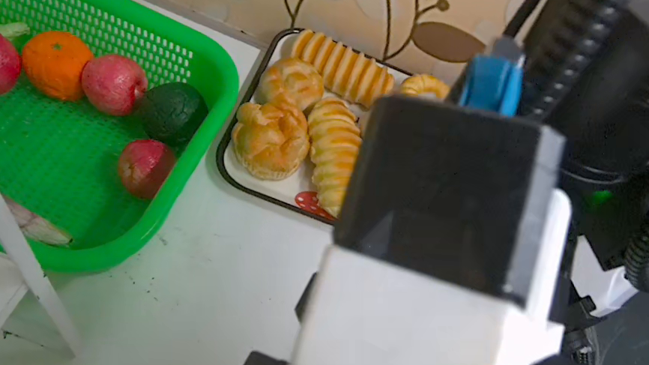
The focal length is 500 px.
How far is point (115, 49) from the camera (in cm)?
55.0
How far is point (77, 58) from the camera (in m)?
0.522
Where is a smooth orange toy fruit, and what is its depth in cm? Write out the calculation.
Pixel: (55, 55)
Edge pixels: (47, 95), (63, 32)
Apparent span = √((63 − 47)² + (95 − 32)²) = 65 px
True span ≈ 6.4 cm
Depth = focal length × true span / apparent span = 500 × 6.4 / 65 = 49.2 cm
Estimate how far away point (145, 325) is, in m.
0.461
